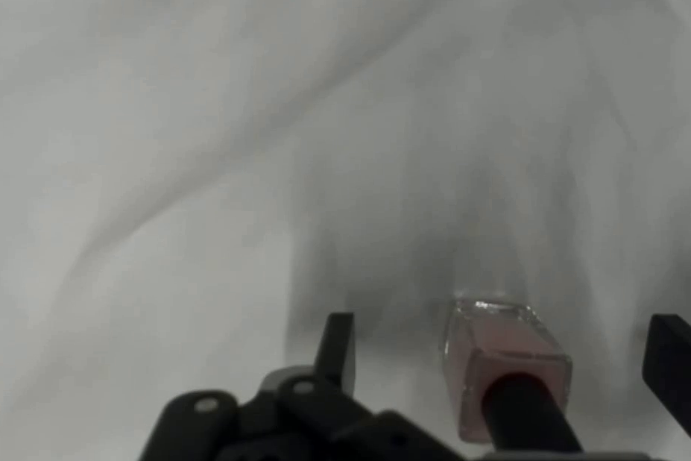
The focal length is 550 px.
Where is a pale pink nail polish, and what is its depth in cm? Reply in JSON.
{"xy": [497, 343], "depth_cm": 14.9}
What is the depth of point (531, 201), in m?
0.17
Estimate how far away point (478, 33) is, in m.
0.16
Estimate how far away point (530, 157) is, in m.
0.17
